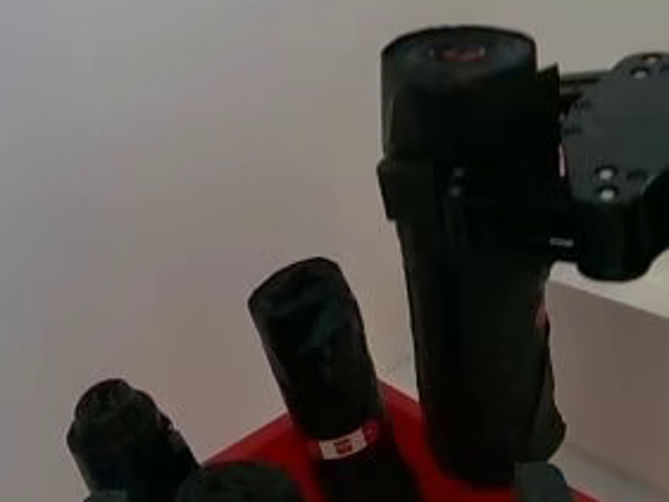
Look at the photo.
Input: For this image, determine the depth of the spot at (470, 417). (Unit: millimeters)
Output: 308 mm
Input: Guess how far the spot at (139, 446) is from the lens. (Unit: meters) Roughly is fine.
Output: 0.35 m
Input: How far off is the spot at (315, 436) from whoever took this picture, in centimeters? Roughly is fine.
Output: 41 cm
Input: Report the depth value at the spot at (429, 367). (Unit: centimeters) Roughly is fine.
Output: 31 cm
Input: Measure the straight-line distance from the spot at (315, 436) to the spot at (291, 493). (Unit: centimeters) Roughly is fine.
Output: 13 cm
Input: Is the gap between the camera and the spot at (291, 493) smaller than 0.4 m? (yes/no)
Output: yes
